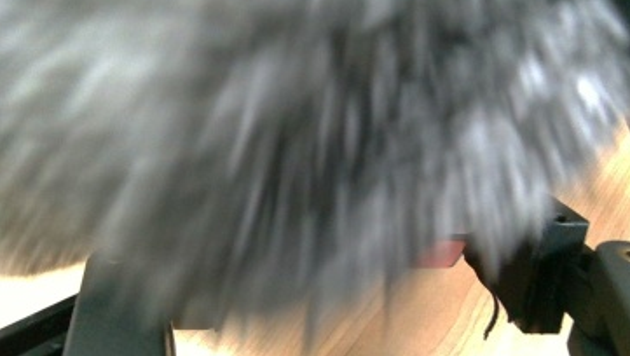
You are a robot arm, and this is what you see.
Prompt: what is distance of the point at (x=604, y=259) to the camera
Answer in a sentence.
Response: The camera is 7.1 cm from the point at (x=604, y=259).

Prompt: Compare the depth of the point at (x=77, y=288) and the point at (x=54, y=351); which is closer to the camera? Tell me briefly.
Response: Looks like the point at (x=54, y=351).

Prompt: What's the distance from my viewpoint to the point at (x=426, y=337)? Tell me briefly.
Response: About 13.3 cm from the camera.

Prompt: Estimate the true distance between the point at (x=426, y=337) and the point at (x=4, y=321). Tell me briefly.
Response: About 15.4 cm.

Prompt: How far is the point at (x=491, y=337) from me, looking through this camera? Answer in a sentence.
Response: That's 13.2 cm.

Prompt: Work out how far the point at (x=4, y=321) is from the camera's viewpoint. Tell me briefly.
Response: Estimated at 13.8 cm.

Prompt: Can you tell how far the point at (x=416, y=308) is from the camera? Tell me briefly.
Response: Approximately 13.8 cm.

